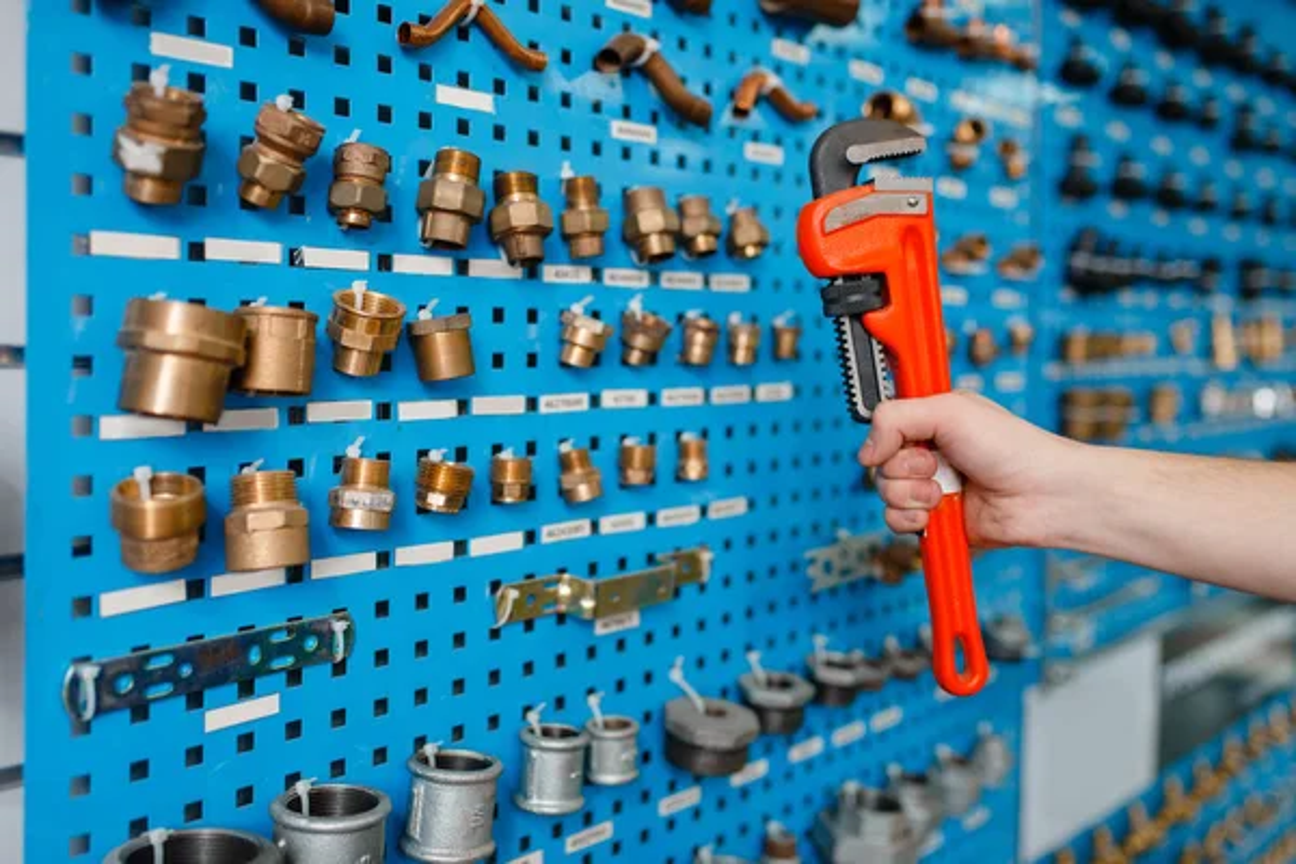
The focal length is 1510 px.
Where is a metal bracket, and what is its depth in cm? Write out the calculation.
Position in the image: (204, 664)
Endpoints: (63, 696), (355, 633)
Size in pixels = sqrt((355 - 63)^2 + (696 - 633)^2) = 299 px
Actual size ≈ 18.3 cm
Depth = focal length * actual size / size in pixels = 1510 * 18.3 / 299 = 92.4 cm
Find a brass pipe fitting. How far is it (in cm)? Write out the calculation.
Position in the image: (178, 359)
Endpoints: (122, 383), (245, 331)
Size in pixels = sqrt((245 - 122)^2 + (383 - 331)^2) = 134 px
Actual size ≈ 7.7 cm
Depth = focal length * actual size / size in pixels = 1510 * 7.7 / 134 = 86.8 cm
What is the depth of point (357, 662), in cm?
102.1
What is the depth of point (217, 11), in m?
0.929
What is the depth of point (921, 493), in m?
1.089
